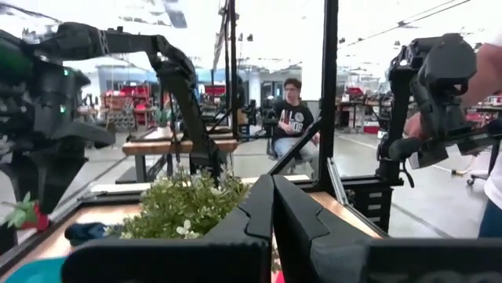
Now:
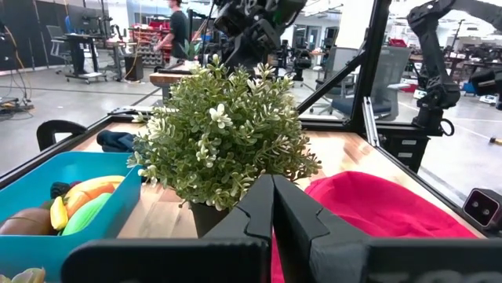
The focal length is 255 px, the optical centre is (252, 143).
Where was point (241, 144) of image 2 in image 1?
hidden
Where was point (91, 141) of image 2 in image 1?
[58, 235]
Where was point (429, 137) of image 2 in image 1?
[392, 188]
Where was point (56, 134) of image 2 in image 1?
[18, 234]
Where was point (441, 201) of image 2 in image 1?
hidden
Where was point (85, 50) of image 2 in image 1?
hidden
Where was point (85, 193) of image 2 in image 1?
out of view
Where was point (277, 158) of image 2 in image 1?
hidden
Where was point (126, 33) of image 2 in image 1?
[98, 100]
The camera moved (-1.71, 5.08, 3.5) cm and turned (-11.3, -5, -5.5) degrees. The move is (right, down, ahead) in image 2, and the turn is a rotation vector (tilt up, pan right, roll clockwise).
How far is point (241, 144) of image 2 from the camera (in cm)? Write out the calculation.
In image 1: hidden, so can't triangulate
Depth ≈ 22.4 cm
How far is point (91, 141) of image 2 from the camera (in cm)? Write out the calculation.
In image 1: (58, 235)
Lens distortion: small
With the camera's turn undone = (58, 235) rotated by (11.3, 5, 5.5) degrees = (93, 162)
Disparity in y = 162 - 141 = 21 px
Pixels from centre = 162 - 143 = 19 px
Depth = (focal length × move down - pixels from centre × move ahead) / disparity = (255 × 5.08 - 19 × 3.5) / 21 = (1295.4 - 66.5) / 21 = 1228.9 / 21 = 58.5 cm
